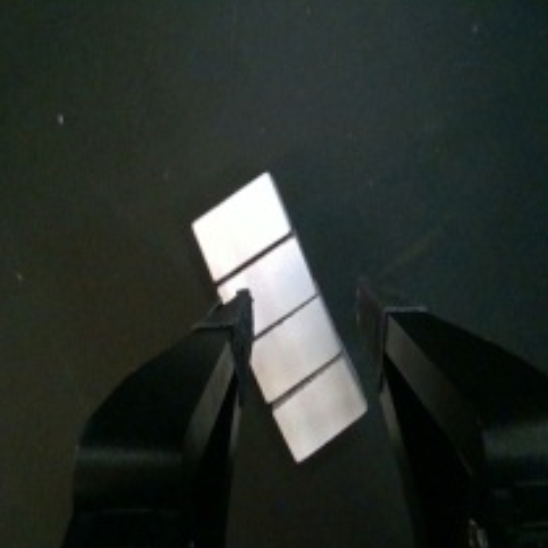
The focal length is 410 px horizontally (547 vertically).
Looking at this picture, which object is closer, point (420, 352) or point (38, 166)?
point (420, 352)

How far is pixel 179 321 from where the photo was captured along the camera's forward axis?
0.208 meters

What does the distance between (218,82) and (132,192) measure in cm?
5.9

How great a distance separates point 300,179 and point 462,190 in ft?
0.256

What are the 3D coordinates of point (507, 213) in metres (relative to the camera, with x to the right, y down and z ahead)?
(0.112, -0.022, 0.193)

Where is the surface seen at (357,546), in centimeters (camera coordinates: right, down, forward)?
(4.2, 10.2, 20.7)

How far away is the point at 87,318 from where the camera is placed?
212 mm

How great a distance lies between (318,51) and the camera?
0.195 m

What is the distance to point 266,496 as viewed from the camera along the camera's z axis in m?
0.210

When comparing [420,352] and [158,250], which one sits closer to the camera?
[420,352]

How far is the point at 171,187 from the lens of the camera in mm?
204

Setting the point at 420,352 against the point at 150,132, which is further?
the point at 150,132

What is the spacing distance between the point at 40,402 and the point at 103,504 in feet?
0.565

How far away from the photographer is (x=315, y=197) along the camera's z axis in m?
0.199

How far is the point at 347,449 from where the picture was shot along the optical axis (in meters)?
0.205

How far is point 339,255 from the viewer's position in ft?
0.655

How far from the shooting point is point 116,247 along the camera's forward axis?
208mm

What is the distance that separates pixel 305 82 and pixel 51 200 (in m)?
0.135

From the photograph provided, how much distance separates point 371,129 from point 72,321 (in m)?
0.166

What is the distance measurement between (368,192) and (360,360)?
2.42 inches

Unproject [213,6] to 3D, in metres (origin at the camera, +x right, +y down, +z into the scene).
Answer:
(-0.029, -0.098, 0.197)
